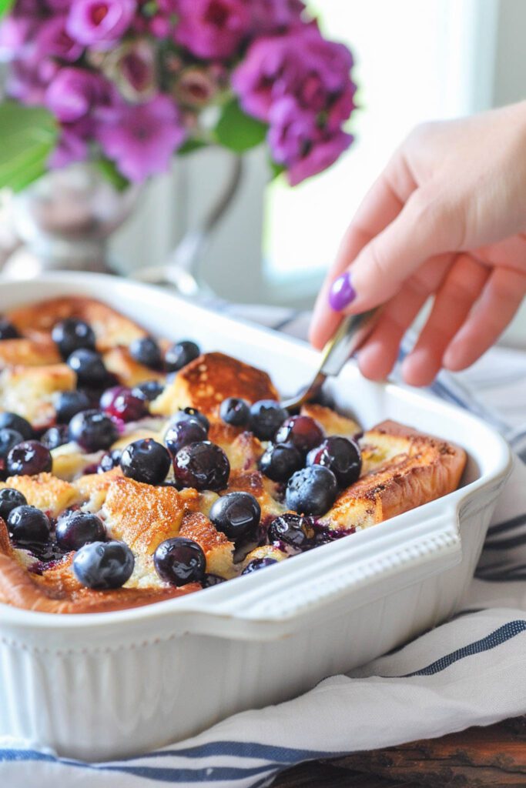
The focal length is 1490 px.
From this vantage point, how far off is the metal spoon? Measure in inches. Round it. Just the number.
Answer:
23
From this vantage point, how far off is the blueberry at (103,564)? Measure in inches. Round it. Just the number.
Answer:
17
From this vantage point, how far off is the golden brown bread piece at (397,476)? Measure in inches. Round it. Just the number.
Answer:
19
